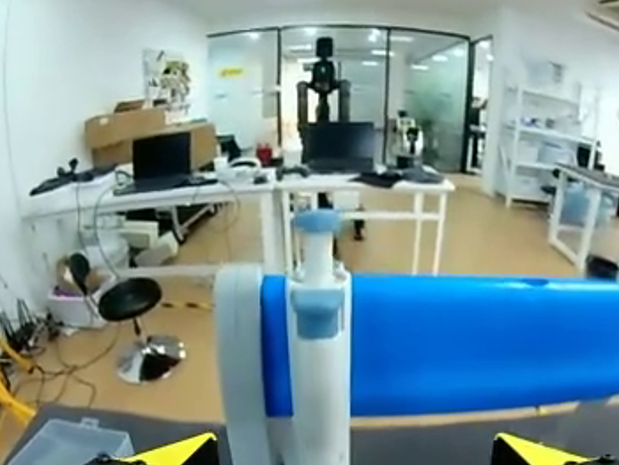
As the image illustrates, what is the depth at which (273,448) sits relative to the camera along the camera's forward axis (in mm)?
170

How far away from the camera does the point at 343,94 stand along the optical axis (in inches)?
114.17

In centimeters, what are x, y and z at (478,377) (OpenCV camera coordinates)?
(8.1, 6.8, 15.8)

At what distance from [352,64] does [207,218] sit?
3.237 meters

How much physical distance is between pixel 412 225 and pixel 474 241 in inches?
23.62

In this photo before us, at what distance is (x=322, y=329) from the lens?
0.429 ft

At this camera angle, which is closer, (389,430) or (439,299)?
(439,299)

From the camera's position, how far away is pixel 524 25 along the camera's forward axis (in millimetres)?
3517

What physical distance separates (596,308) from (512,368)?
0.057 metres

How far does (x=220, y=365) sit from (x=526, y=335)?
0.147 meters

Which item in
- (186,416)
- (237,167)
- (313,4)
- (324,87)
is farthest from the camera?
(313,4)

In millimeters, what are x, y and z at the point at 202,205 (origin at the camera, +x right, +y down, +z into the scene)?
(-1015, -275, 3485)

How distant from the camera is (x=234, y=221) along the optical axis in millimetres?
3575

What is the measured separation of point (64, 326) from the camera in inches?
76.18

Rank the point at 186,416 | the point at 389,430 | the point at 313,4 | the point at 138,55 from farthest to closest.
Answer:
the point at 313,4 → the point at 138,55 → the point at 186,416 → the point at 389,430

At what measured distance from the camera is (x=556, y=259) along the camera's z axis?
257.9 centimetres

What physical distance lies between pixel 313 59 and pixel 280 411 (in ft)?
18.896

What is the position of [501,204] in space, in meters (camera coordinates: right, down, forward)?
(2.217, -0.404, 4.004)

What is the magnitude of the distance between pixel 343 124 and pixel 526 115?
118.87 inches

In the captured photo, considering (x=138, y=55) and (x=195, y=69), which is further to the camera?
(x=195, y=69)

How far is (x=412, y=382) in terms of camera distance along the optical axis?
162 millimetres

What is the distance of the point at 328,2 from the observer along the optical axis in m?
4.561

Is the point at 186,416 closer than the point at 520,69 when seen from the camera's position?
Yes
